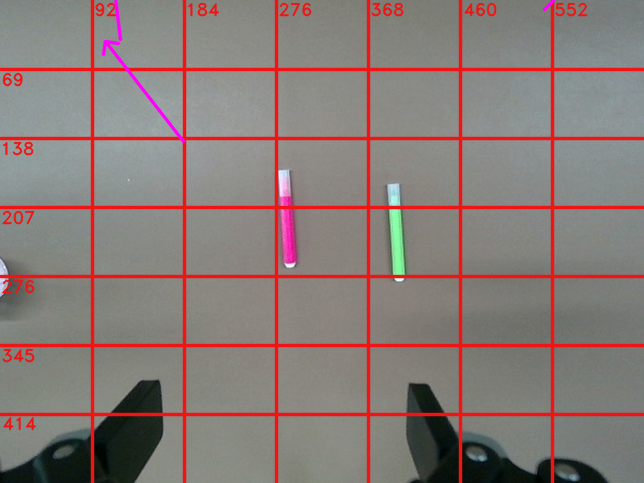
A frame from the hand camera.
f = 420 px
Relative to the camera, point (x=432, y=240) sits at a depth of 57.1cm.
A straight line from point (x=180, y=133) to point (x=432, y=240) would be 37.2cm long.
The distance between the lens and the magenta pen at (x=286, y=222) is 57.4cm.
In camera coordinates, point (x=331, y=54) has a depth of 54.0cm.
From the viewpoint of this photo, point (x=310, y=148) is 56.0cm away.
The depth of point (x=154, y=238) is 58.8cm.
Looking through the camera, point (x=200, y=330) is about 60.6cm away.
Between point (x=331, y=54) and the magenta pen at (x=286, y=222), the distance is 22.8cm.
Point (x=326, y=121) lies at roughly 55.3cm from the camera.
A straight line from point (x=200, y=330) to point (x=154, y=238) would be 14.7cm long.
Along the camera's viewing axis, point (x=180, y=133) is 56.4cm out.
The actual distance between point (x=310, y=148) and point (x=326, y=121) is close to 4.1cm.
